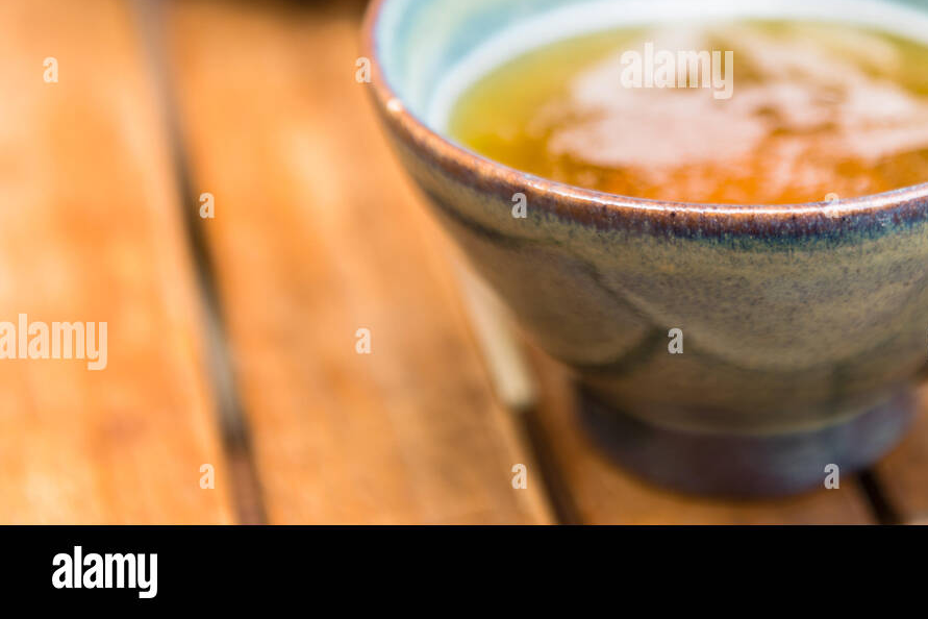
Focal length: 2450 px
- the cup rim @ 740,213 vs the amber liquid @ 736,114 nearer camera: the cup rim
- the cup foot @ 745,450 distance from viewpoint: 35.0 centimeters
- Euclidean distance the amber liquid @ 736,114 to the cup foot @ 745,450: 5.0 centimeters
